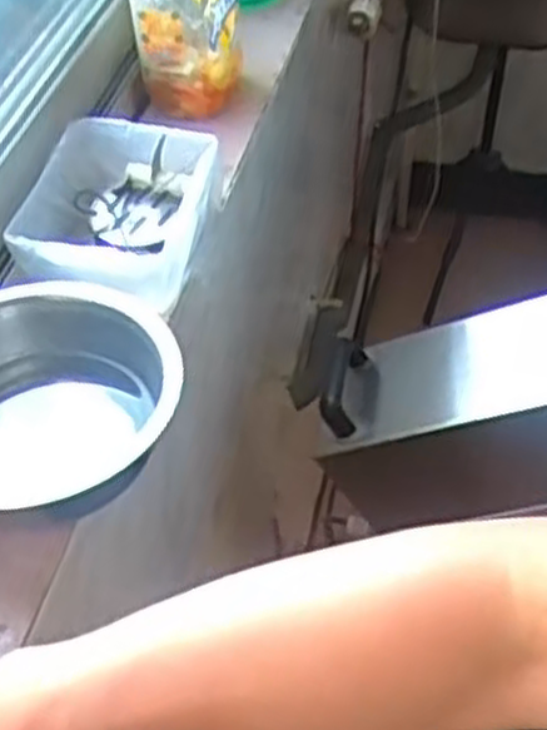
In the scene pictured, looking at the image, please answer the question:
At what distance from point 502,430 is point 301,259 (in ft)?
1.58

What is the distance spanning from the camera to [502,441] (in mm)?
883

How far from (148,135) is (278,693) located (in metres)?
0.55

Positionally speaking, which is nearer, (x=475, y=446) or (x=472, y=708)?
(x=472, y=708)

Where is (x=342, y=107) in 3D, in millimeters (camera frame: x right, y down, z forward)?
(85, -321, 1254)

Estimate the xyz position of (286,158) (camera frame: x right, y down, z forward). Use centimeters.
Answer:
(1.4, -23.6, 114.7)

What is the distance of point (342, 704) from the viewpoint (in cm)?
38.8

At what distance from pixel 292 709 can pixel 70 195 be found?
1.743 feet

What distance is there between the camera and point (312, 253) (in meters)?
1.31

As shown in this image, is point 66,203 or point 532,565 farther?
point 66,203

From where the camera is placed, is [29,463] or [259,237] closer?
[29,463]

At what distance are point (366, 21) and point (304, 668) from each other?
0.97 m

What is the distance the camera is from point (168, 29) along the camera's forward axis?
0.88 meters

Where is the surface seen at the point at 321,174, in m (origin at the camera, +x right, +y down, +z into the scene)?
(0.060, -0.242, 1.276)

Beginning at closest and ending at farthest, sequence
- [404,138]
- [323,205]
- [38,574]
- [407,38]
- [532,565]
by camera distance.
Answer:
[532,565]
[38,574]
[323,205]
[407,38]
[404,138]

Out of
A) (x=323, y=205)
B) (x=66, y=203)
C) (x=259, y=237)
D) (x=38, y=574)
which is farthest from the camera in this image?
(x=323, y=205)

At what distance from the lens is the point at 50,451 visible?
64.0cm

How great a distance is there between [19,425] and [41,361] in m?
0.06

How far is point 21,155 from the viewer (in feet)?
2.57

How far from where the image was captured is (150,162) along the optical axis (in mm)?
824

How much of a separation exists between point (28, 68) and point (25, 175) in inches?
3.74

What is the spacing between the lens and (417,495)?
0.95m

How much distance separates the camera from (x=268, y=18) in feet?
3.39
